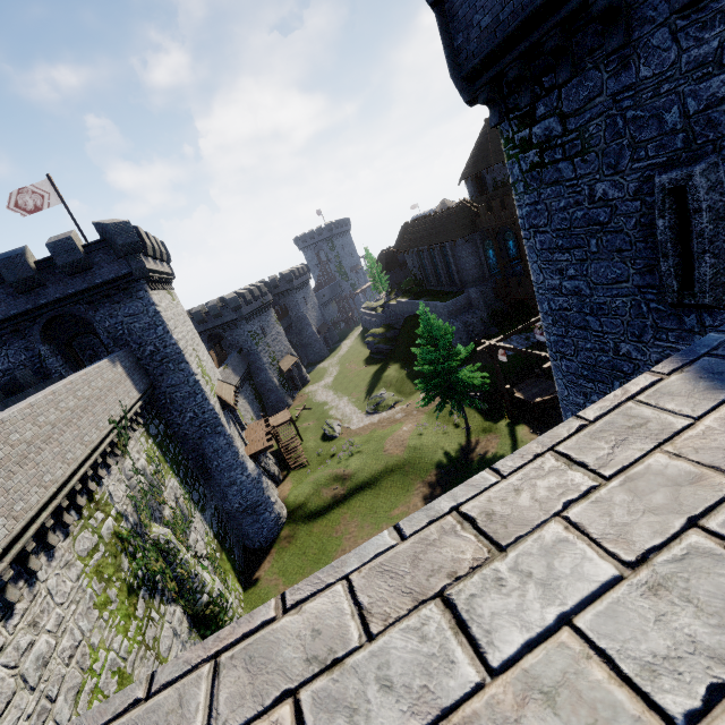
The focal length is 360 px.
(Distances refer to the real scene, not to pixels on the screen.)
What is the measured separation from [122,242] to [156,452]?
1196 cm

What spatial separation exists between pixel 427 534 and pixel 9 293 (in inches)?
1067

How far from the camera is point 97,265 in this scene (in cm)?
2064

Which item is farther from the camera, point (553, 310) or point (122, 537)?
point (122, 537)

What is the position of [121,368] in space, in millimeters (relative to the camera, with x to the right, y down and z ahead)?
(-13011, 337, 19594)

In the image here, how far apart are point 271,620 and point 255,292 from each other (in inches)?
2088

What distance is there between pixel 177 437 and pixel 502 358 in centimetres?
2383

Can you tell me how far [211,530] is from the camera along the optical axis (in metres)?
22.5

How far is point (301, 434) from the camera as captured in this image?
4175 centimetres

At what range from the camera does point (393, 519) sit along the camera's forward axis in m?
24.6

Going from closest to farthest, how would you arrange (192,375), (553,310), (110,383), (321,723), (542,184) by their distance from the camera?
(321,723) → (542,184) → (553,310) → (110,383) → (192,375)

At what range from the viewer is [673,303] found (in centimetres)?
685

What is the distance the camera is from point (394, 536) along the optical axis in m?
1.11

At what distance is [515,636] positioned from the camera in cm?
75

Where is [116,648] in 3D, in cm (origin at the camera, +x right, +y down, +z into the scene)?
(-745, 865, 1096)

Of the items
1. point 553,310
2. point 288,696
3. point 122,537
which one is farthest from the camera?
point 122,537

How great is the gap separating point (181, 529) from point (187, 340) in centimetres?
1369

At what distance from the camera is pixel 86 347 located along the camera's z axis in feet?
93.2

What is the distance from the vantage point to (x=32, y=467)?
34.2 feet

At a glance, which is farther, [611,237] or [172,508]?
[172,508]

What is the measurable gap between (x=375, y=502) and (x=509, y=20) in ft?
86.2

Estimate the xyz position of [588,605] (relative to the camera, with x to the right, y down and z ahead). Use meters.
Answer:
(0.47, 0.50, 0.75)

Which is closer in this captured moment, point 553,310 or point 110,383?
point 553,310
